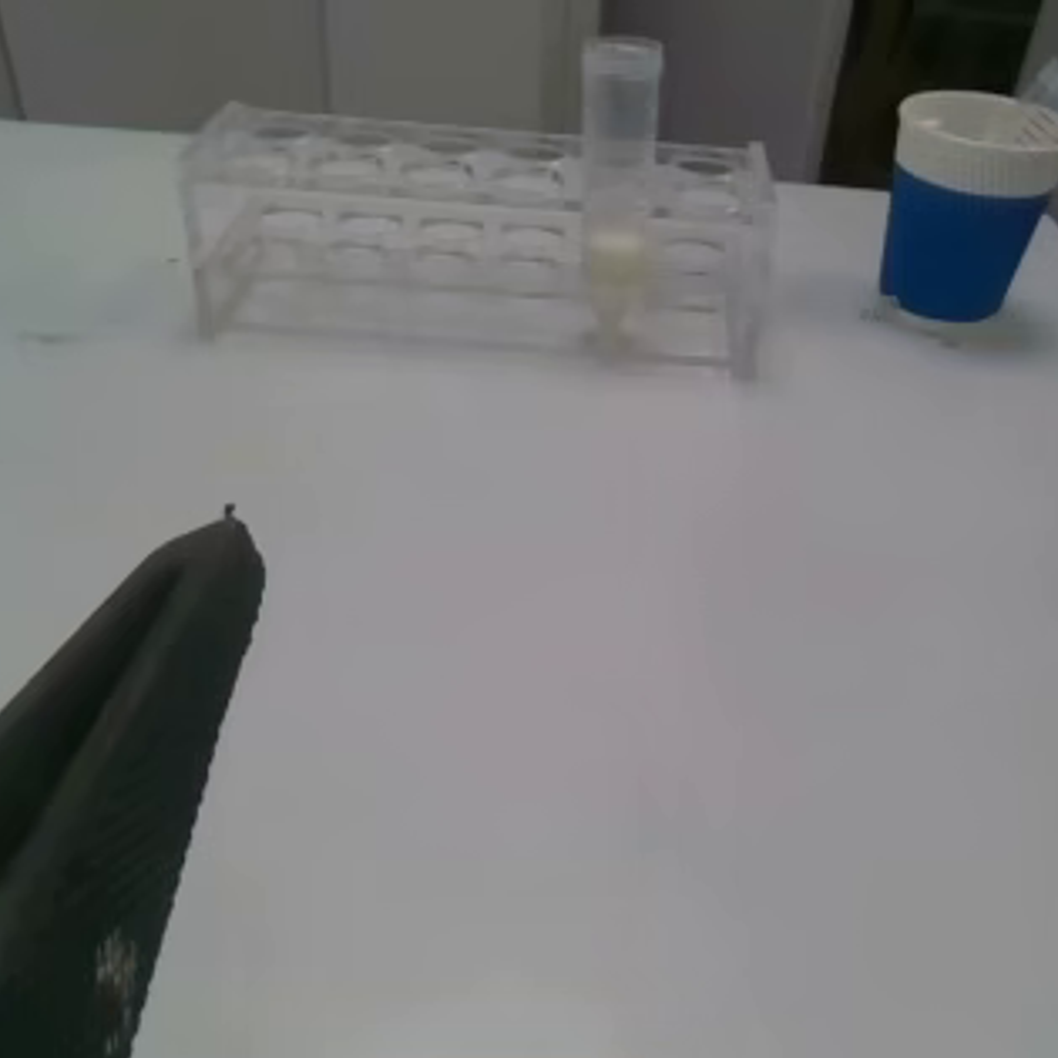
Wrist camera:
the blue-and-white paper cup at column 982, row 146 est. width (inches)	2.5
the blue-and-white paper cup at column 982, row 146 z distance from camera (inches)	17.7
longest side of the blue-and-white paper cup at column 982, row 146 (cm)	10.2
